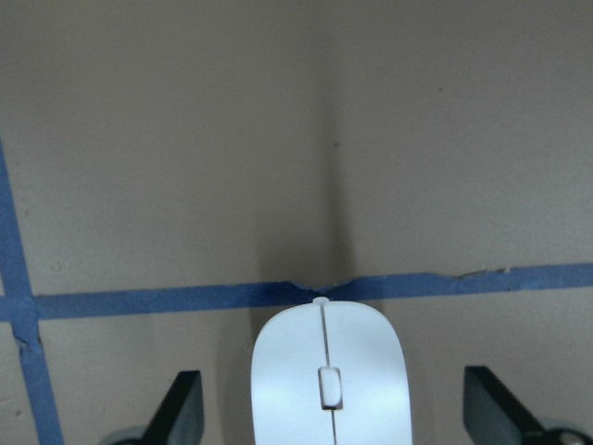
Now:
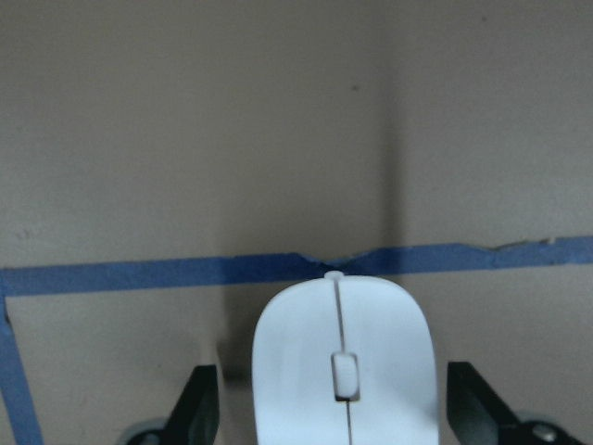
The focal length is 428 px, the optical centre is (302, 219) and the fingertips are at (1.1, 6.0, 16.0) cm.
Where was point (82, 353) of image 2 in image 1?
[102, 369]
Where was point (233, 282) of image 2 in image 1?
[235, 306]
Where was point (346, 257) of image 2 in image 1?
[331, 284]
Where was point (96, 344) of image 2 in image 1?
[115, 361]
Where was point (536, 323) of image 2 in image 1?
[498, 341]
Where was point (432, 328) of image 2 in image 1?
[404, 346]
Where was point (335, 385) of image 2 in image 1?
[322, 396]
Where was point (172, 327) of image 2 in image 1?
[181, 346]
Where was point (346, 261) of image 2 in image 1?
[331, 289]
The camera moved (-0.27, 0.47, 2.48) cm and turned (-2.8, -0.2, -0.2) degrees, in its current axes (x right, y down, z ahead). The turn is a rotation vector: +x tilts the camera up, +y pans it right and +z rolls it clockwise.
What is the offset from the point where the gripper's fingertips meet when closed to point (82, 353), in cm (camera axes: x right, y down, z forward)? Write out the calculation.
Match in image 1: (102, 369)
Lens distortion: small
Without the rotation = (102, 369) rotated by (2.8, 0.2, 0.2) degrees = (106, 345)
Shift in x = 106 - 82 = 24 px
Pixels from centre = 106 - 302 = -196 px
Depth = (focal length × move right - pixels from centre × move ahead) / shift = (428 × (-0.27) - (-196) × 2.48) / 24 = (-115.56 - (-486.08)) / 24 = 370.52 / 24 = 15.4 cm
Right of the camera = (x - centre x) × depth / focal length = (82 - 302) × 15.4 / 428 = -7.9 cm
Down from the camera = (y - centre y) × depth / focal length = (353 - 219) × 15.4 / 428 = 4.8 cm
Offset = (right, down, depth) - fingertips = (-7.9, 4.8, 15.4) - (1.1, 6.0, 16.0) = (-9.0, -1.2, -0.6) cm
Is that point where the fingertips would close? no
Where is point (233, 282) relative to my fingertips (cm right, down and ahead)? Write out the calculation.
Match in image 1: (235, 306)
Lens distortion: small
Without the rotation = (235, 306) rotated by (2.8, 0.2, 0.2) degrees = (237, 284)
Shift in x = 237 - 233 = 4 px, too small to triangulate
Depth by eye ≈ 14.1 cm
Right of the camera = (x - centre x) × depth / focal length = (233 - 302) × 14.1 / 428 = -2.3 cm
Down from the camera = (y - centre y) × depth / focal length = (282 - 219) × 14.1 / 428 = 2.1 cm
Offset = (right, down, depth) - fingertips = (-2.3, 2.1, 14.1) - (1.1, 6.0, 16.0) = (-3.4, -3.9, -1.9) cm
Is that point where the fingertips would close? no
